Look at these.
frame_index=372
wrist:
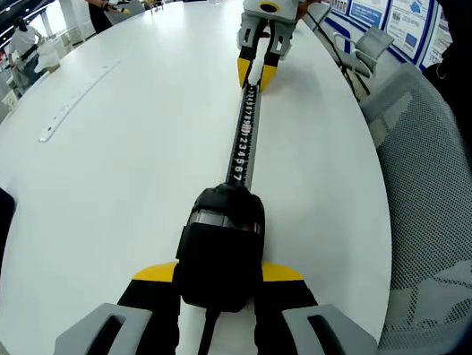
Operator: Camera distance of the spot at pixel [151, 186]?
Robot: 20.0 cm
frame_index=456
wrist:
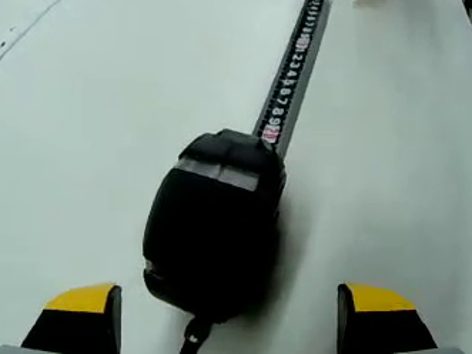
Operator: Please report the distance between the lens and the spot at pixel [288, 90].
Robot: 22.5 cm
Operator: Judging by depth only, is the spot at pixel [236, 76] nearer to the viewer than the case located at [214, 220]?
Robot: Nope
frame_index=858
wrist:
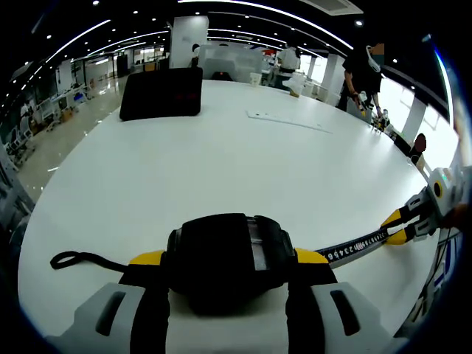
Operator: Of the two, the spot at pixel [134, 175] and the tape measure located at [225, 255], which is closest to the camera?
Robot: The tape measure located at [225, 255]
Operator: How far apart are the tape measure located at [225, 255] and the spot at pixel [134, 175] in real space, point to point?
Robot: 21.6 cm
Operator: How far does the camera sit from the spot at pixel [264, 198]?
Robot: 21.1 cm
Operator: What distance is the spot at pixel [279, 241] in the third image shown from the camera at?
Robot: 7.8 cm
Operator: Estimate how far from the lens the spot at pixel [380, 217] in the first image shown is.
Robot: 19.7 cm
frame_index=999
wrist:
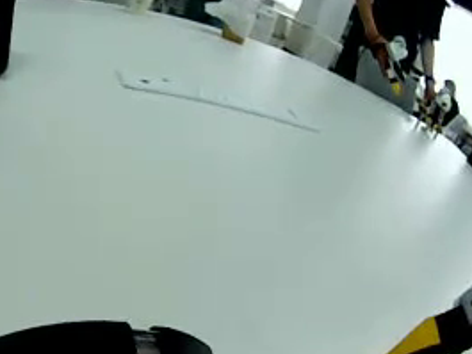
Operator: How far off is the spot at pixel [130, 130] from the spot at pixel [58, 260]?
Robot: 17.6 cm
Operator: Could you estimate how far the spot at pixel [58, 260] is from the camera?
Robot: 18.7 cm
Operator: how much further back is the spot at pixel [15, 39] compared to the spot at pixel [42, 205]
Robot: 24.4 cm
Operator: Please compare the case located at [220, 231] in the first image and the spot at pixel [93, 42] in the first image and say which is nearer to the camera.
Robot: The case located at [220, 231] in the first image
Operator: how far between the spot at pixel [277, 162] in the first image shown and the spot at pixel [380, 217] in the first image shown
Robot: 16.5 cm
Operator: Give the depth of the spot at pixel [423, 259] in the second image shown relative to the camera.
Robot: 17.6 cm
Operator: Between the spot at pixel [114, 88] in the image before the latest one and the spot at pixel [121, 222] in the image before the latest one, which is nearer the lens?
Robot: The spot at pixel [121, 222] in the image before the latest one
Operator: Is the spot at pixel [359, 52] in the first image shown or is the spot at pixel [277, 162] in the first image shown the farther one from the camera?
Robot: The spot at pixel [359, 52] in the first image shown
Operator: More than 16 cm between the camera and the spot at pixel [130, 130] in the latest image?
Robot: Yep
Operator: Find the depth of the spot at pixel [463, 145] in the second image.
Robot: 20.8 cm
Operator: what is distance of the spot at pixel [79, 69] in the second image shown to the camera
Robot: 26.7 cm
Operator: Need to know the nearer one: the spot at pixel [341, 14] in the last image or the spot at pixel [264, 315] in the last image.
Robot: The spot at pixel [264, 315] in the last image
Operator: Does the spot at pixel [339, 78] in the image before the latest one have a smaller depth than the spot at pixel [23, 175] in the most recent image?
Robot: Nope
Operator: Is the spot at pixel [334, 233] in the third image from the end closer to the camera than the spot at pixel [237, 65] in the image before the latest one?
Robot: Yep
